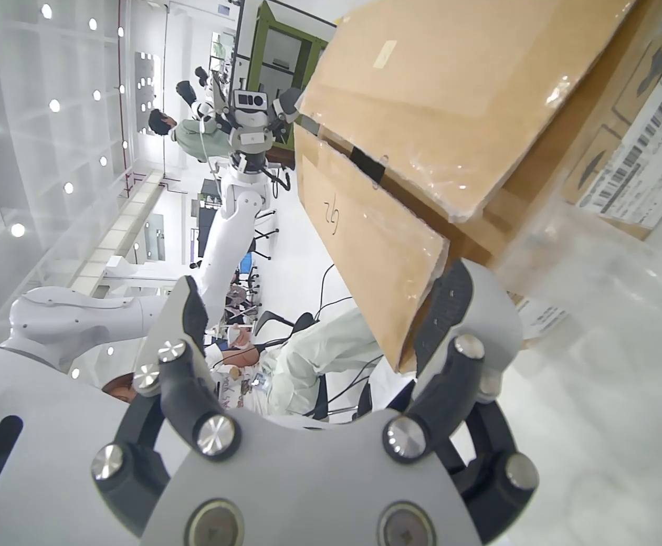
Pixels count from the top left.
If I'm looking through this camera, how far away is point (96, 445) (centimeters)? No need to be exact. 27
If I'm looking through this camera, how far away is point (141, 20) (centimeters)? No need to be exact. 412
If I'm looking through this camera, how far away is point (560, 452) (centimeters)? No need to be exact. 21
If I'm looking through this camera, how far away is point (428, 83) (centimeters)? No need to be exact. 13
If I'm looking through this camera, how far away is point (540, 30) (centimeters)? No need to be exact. 9
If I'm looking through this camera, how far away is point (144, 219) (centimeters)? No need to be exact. 526
